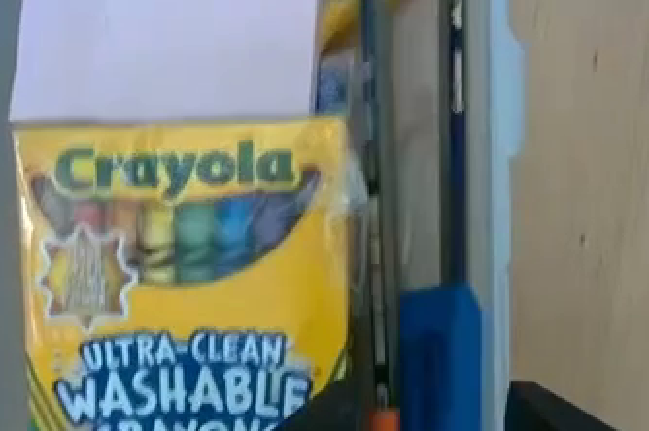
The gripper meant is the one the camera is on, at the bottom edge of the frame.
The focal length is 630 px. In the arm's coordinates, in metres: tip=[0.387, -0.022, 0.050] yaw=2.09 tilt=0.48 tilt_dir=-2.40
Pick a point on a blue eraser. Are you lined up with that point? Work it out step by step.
Blue eraser: at (442, 398)
Spot straight below the gripper: (437, 410)
Error right in the picture ≈ 0.001 m
Error up in the picture ≈ 0.003 m
Picture right, in the arm's axes = (cos(yaw), sin(yaw)) = (cos(2.09), sin(2.09)) = (-0.496, 0.868)
Picture up, in the arm's axes = (-sin(yaw), cos(yaw)) = (-0.868, -0.496)
Move = error right × picture right + error up × picture up = 0.001 × (-0.496, 0.868) + 0.003 × (-0.868, -0.496) = (-0.003, -0.001) m
Target = tip + move = (0.387, -0.022) + (-0.003, -0.001) = (0.384, -0.023) m
Length of the move = √((-0.003)² + (-0.001)²) = 0.003 m
Lined up (within 0.02 m)? 0.003 < 0.02, so yes
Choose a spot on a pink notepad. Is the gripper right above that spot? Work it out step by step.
Pink notepad: at (168, 32)
Spot straight below the gripper: (437, 410)
Error right in the picture ≈ -0.063 m
Error up in the picture ≈ 0.093 m
Picture right, in the arm's axes = (cos(yaw), sin(yaw)) = (cos(2.09), sin(2.09)) = (-0.496, 0.868)
Picture up, in the arm's axes = (-sin(yaw), cos(yaw)) = (-0.868, -0.496)
Move = error right × picture right + error up × picture up = -0.063 × (-0.496, 0.868) + 0.093 × (-0.868, -0.496) = (-0.049, -0.101) m
Target = tip + move = (0.387, -0.022) + (-0.049, -0.101) = (0.338, -0.123) m
Length of the move = √((-0.049)² + (-0.101)²) = 0.112 m
Lined up (within 0.02 m)? 0.112 ≥ 0.02, so no
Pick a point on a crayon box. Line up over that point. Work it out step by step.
Crayon box: at (179, 303)
Spot straight below the gripper: (437, 410)
Error right in the picture ≈ -0.052 m
Error up in the picture ≈ 0.023 m
Picture right, in the arm's axes = (cos(yaw), sin(yaw)) = (cos(2.09), sin(2.09)) = (-0.496, 0.868)
Picture up, in the arm's axes = (-sin(yaw), cos(yaw)) = (-0.868, -0.496)
Move = error right × picture right + error up × picture up = -0.052 × (-0.496, 0.868) + 0.023 × (-0.868, -0.496) = (0.006, -0.057) m
Target = tip + move = (0.387, -0.022) + (0.006, -0.057) = (0.393, -0.079) m
Length of the move = √(0.006² + (-0.057)²) = 0.057 m
Lined up already (within 0.02 m)? 0.057 ≥ 0.02, so no
